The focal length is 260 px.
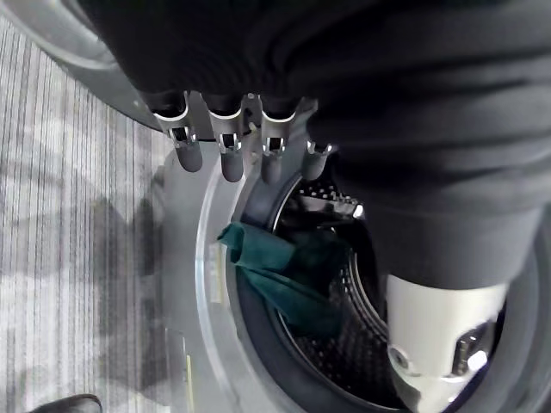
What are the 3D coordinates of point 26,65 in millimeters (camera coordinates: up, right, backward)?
(287, -492, -493)

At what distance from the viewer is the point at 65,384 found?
453 mm

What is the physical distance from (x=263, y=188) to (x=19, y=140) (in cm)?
47.0

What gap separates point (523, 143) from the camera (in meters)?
0.045

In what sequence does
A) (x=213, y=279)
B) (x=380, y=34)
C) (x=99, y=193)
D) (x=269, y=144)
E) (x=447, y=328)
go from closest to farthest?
(x=380, y=34)
(x=447, y=328)
(x=269, y=144)
(x=213, y=279)
(x=99, y=193)

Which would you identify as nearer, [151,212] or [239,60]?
[239,60]

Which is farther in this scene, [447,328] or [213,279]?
[213,279]

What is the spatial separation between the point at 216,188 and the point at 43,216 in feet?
1.113

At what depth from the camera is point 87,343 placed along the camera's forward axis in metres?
0.484

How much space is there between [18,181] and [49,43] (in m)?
0.304

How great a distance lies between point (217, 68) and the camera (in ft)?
0.209

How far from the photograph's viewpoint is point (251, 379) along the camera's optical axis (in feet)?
1.126

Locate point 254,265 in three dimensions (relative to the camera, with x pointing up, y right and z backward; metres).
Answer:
(-0.071, -0.039, -0.365)

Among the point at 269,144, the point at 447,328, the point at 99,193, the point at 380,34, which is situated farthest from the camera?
the point at 99,193

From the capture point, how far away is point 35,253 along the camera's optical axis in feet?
1.512

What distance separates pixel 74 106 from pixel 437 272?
0.704 m

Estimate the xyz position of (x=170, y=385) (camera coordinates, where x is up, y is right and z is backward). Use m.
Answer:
(-0.362, -0.239, -0.557)

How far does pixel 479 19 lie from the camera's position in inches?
1.36

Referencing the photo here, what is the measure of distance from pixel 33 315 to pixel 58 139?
1.067 ft

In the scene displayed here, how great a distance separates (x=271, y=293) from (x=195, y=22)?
0.351 m

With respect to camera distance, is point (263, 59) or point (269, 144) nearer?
point (263, 59)

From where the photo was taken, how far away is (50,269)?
1.539ft

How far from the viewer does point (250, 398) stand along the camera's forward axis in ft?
1.129
